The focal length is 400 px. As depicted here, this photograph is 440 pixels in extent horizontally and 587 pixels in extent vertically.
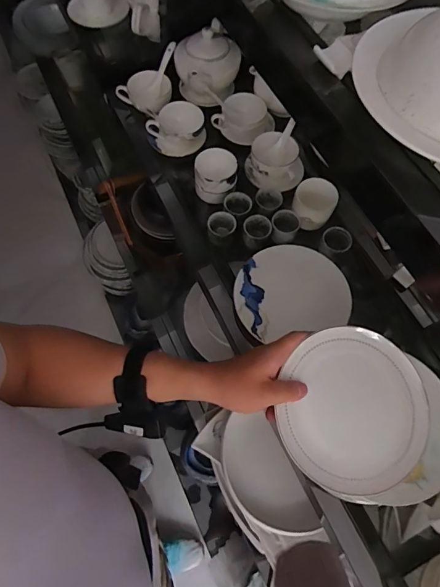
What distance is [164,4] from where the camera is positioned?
34.70 inches

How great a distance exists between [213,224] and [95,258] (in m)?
0.961

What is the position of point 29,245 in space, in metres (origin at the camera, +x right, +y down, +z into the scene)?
(-0.966, -0.243, 2.034)

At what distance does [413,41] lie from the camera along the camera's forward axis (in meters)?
0.338

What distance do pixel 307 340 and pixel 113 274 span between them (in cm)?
119.6

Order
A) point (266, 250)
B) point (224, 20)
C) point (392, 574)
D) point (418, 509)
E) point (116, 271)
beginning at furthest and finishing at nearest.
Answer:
point (116, 271) → point (224, 20) → point (418, 509) → point (266, 250) → point (392, 574)

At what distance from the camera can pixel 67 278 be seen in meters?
1.998

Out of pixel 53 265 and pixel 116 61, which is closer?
pixel 116 61

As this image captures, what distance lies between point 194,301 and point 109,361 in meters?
0.534

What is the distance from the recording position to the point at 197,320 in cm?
96.7

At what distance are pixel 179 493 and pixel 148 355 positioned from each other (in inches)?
46.77

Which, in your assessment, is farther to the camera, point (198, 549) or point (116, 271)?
point (116, 271)

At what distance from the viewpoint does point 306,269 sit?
2.314 feet

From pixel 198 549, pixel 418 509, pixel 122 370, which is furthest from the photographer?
pixel 198 549

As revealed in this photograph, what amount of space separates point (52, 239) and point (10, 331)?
5.677 ft

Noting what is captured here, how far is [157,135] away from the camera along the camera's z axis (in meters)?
0.810

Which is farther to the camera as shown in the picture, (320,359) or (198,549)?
(198,549)

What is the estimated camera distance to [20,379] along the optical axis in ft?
1.373

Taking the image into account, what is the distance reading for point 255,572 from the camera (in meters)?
0.984

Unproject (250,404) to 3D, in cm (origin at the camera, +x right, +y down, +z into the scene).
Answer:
(3.3, 12.2, 43.5)

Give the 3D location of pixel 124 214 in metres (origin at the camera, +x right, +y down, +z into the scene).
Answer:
(-0.270, -0.223, 1.137)

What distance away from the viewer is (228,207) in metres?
0.722

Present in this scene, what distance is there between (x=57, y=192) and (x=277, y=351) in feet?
6.098
